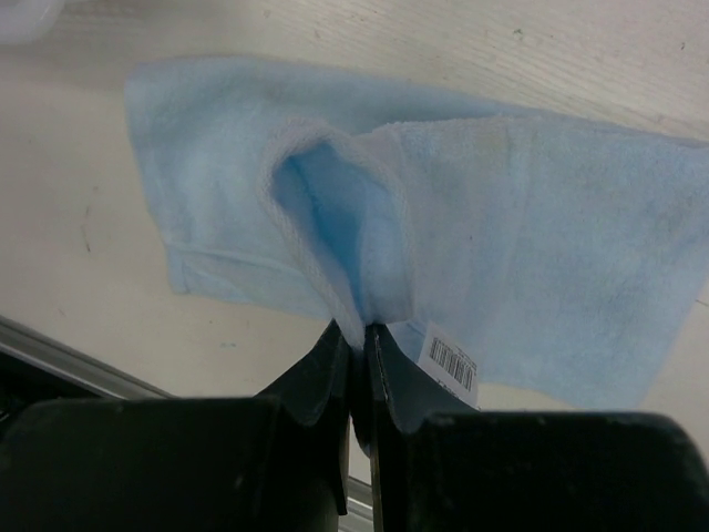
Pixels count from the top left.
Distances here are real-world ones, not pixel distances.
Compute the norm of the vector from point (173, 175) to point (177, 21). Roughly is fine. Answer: 100 millimeters
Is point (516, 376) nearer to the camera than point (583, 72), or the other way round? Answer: Point (583, 72)
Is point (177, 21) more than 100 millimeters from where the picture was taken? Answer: Yes
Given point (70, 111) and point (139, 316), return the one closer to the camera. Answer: Point (70, 111)
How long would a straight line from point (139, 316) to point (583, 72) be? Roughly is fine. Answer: 383 millimeters
